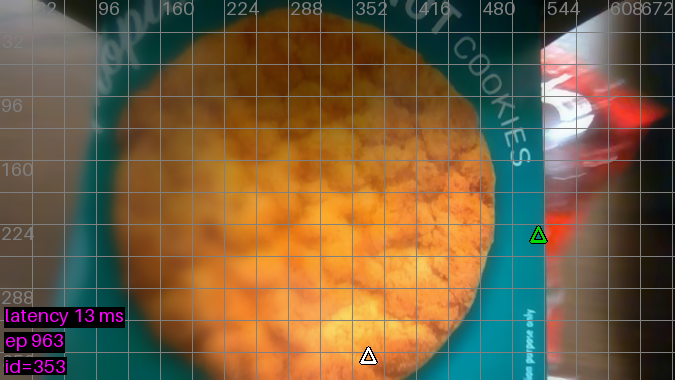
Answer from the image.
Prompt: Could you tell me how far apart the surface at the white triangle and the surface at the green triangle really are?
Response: The vector from the surface at the white triangle to the surface at the green triangle has a length of 4.2cm.

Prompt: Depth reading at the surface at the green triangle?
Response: The surface at the green triangle has a depth from the camera of 6.8cm.

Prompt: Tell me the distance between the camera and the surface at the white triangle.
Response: The camera sees the surface at the white triangle at a depth of 7.1cm.

